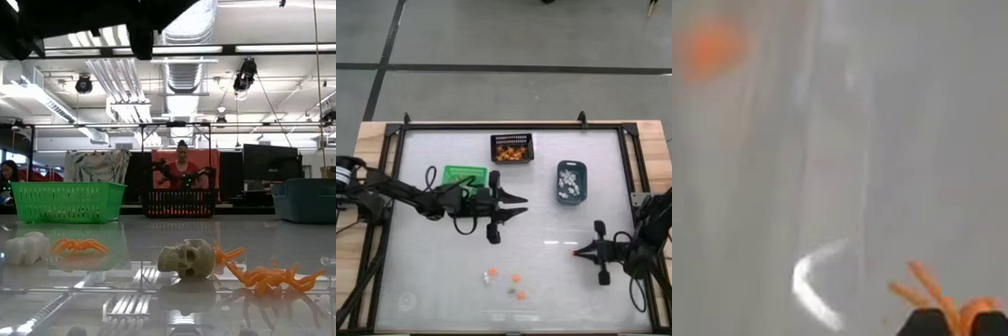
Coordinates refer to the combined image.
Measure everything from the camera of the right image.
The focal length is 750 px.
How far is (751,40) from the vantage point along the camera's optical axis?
0.292 m

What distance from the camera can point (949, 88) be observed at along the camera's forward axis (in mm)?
267

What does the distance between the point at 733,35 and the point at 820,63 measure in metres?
0.039

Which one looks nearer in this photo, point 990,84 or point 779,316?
point 779,316

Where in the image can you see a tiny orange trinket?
(942,302)

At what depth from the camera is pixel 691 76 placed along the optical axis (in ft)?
0.898

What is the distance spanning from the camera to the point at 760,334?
0.617ft

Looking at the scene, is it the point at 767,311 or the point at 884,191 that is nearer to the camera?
the point at 767,311

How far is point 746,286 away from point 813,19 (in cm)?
13.8

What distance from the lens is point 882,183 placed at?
0.229 meters

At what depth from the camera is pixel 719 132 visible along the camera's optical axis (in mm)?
250

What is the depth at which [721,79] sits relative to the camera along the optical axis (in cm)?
27.2

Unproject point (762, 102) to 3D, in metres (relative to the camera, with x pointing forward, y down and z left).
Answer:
(0.262, -0.022, 0.026)

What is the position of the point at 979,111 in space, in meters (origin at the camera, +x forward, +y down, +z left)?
(0.256, -0.019, -0.048)

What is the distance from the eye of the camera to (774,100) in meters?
0.262

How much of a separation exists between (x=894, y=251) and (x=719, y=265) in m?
0.048

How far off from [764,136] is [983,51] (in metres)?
0.092

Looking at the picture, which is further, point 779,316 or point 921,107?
point 921,107
